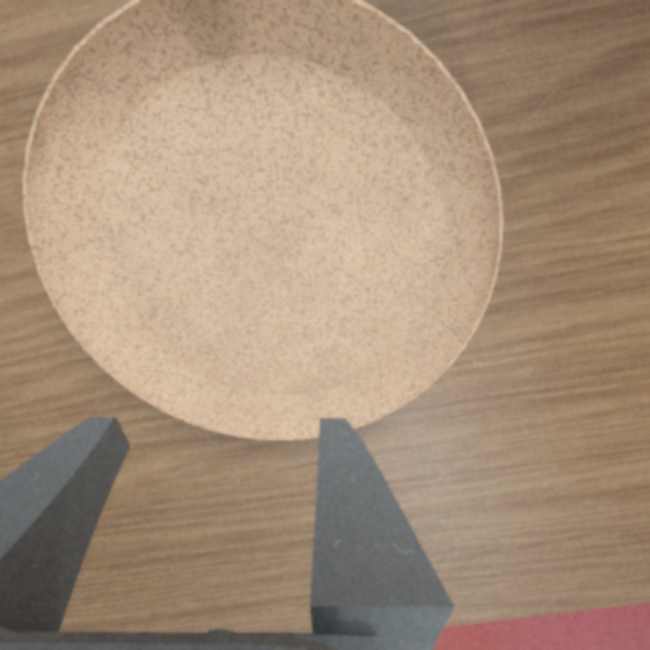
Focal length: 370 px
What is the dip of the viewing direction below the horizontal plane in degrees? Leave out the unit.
61
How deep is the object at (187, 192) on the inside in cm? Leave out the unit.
1.6
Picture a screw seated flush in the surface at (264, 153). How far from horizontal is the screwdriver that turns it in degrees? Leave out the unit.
90
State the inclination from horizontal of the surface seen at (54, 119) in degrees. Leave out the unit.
52
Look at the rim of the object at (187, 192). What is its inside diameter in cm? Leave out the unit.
18.6
